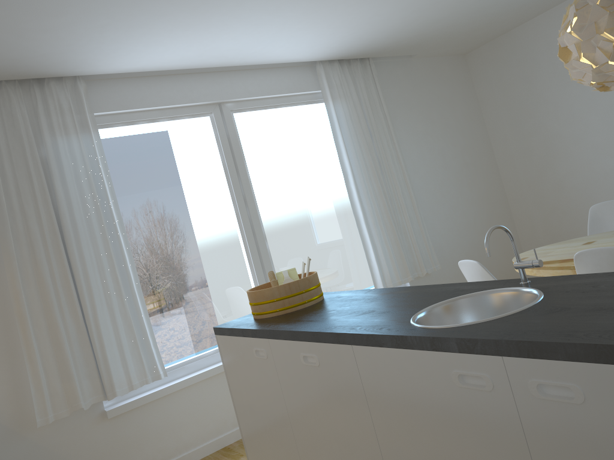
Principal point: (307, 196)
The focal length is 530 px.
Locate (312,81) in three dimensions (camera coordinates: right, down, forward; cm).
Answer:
(5, -102, 470)

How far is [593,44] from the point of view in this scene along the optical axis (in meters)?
2.83

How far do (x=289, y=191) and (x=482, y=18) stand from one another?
91.8 inches

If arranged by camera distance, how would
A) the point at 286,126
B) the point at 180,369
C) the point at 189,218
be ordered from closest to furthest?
1. the point at 180,369
2. the point at 189,218
3. the point at 286,126

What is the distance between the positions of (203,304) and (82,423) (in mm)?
1072

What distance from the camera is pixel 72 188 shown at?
3420 millimetres

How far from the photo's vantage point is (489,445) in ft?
4.38

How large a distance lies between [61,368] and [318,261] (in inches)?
82.5

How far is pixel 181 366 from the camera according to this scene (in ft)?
12.2

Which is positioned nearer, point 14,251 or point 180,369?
point 14,251

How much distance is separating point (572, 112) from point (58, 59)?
4424 millimetres

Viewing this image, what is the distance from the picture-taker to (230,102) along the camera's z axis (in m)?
4.30

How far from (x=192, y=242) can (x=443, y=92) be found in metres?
3.16

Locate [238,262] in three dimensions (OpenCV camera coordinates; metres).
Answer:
(-0.53, 0.51, 4.11)

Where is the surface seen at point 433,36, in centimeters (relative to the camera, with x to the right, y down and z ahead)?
(117, -147, 489)

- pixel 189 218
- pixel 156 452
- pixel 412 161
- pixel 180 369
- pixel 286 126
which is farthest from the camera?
pixel 412 161

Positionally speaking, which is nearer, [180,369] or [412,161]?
[180,369]

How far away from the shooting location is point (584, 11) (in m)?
2.86

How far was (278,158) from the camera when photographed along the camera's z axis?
4.48 metres

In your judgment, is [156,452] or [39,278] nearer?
[39,278]

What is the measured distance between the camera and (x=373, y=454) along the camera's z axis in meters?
1.77

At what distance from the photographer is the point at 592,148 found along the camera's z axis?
4957 millimetres

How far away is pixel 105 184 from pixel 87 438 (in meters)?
1.59
